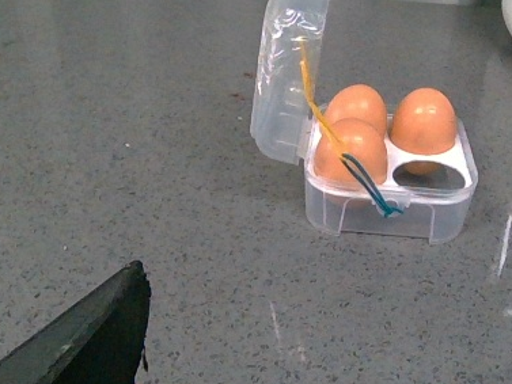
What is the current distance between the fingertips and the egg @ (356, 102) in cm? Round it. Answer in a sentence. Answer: Right now, the egg @ (356, 102) is 24 centimetres from the gripper tips.
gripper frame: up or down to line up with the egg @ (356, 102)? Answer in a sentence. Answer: For pointing at the egg @ (356, 102), the required vertical shift in gripper coordinates is down.
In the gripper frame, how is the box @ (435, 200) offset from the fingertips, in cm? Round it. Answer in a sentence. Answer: The fingertips will meet the box @ (435, 200) after a gripper-frame move of 5 centimetres to the right, 9 centimetres down and 17 centimetres forward.
